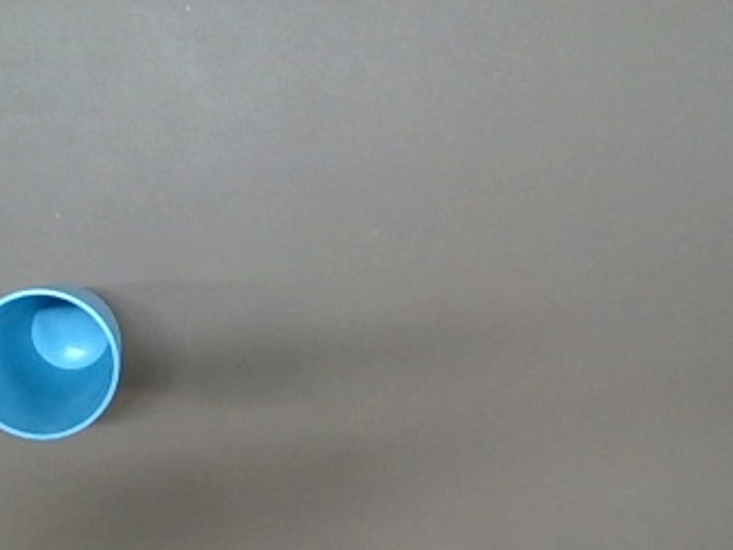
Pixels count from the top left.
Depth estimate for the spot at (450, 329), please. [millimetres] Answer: 562
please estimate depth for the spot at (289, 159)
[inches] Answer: 20.7
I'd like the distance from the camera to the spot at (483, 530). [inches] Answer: 23.2
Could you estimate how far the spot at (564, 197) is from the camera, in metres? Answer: 0.563
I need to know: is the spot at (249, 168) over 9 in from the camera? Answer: yes
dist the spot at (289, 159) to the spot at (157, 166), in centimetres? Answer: 7.9
